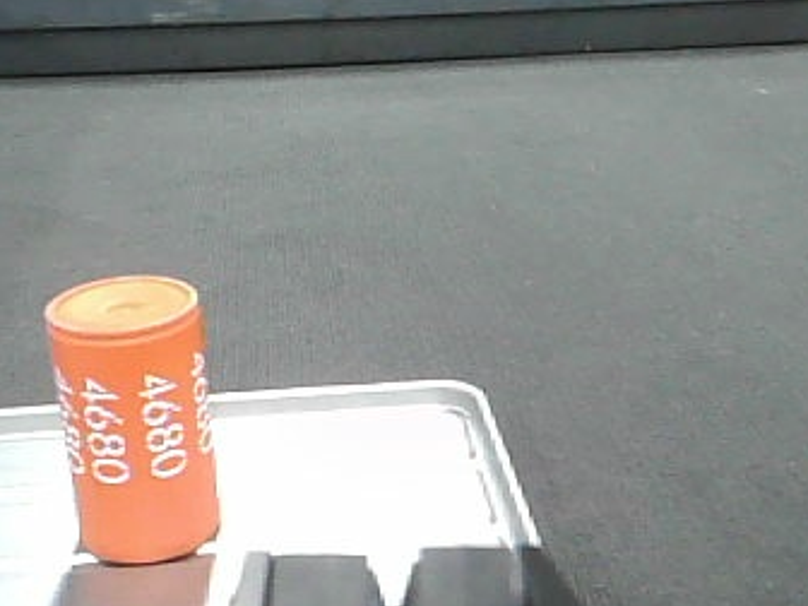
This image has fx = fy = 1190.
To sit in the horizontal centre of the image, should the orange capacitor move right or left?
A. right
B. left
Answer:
A.
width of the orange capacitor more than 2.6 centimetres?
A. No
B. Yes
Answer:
B.
